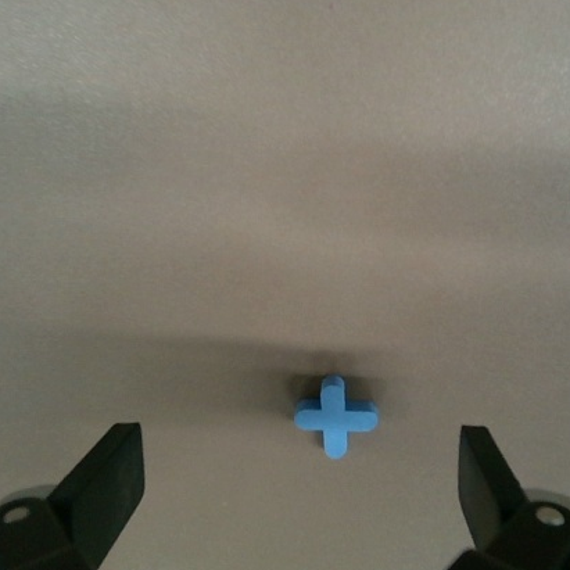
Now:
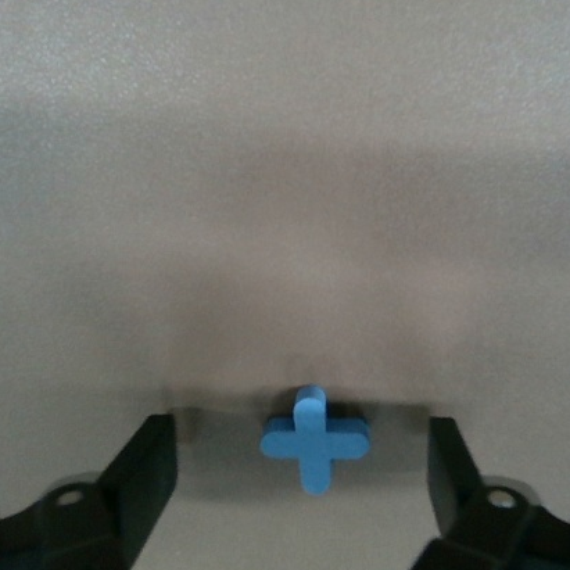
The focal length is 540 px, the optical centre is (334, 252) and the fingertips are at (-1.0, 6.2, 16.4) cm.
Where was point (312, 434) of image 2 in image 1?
[334, 413]
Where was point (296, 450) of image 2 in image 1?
[320, 424]
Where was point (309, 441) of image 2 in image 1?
[331, 418]
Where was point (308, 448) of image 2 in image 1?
[330, 423]
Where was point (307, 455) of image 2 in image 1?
[328, 428]
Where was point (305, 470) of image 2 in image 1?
[327, 440]
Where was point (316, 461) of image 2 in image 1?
[336, 432]
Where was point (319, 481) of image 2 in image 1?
[339, 448]
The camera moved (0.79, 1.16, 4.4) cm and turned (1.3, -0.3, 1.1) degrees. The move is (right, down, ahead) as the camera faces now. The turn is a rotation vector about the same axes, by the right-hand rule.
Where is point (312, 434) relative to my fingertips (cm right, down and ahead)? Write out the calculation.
Same point in image 1: (334, 413)
Lens distortion: small
Corrected for the turn = (334, 413) rotated by (-1.3, 0.3, -1.1) degrees = (340, 426)
Disparity in x = 340 - 312 = 28 px
Pixels from centre = 340 - 334 = 6 px
Depth = (focal length * move right - pixels from centre * move ahead) / disparity = (540 * 0.79 - 6 * 4.4) / 28 = (426.6 - 26.4) / 28 = 400.2 / 28 = 14.3 cm
Right of the camera = (x - centre x) * depth / focal length = (312 - 334) * 14.3 / 540 = -0.6 cm
Down from the camera = (y - centre y) * depth / focal length = (434 - 252) * 14.3 / 540 = 4.8 cm
Offset = (right, down, depth) - fingertips = (-0.6, 4.8, 14.3) - (-1.0, 6.2, 16.4) = (0.4, -1.4, -2.1) cm
Would closing now pinch that exact spot? maybe
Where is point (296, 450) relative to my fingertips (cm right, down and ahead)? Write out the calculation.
Same point in image 1: (320, 424)
Lens distortion: small
Corrected for the turn = (320, 424) rotated by (-1.3, 0.3, -1.1) degrees = (326, 438)
Disparity in x = 326 - 296 = 30 px
Pixels from centre = 326 - 334 = -8 px
Depth = (focal length * move right - pixels from centre * move ahead) / disparity = (540 * 0.79 - (-8) * 4.4) / 30 = (426.6 - (-35.2)) / 30 = 461.8 / 30 = 15.4 cm
Right of the camera = (x - centre x) * depth / focal length = (296 - 334) * 15.4 / 540 = -1.1 cm
Down from the camera = (y - centre y) * depth / focal length = (450 - 252) * 15.4 / 540 = 5.6 cm
Offset = (right, down, depth) - fingertips = (-1.1, 5.6, 15.4) - (-1.0, 6.2, 16.4) = (-0.1, -0.6, -1.0) cm
Would closing now pinch that exact spot? yes
